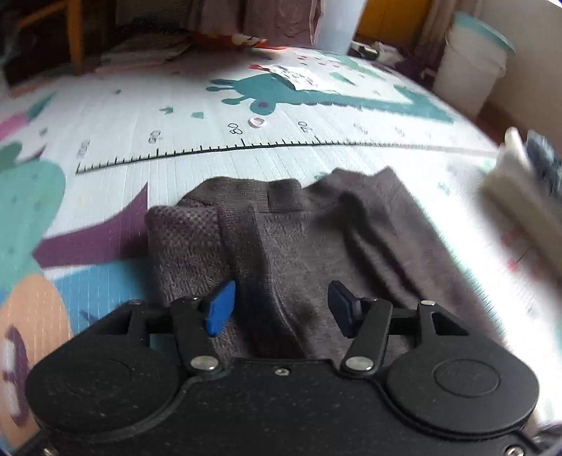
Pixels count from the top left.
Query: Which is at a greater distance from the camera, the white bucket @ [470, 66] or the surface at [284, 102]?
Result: I think the white bucket @ [470, 66].
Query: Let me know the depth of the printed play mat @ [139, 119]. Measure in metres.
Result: Roughly 0.296 metres from the viewpoint.
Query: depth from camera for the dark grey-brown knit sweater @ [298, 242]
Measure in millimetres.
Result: Looks like 196 millimetres.
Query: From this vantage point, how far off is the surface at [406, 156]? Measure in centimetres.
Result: Approximately 36.0 centimetres.
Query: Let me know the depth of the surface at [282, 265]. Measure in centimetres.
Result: Depth: 17.8 centimetres.
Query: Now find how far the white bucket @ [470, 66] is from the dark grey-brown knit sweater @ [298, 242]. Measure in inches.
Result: 48.9 inches
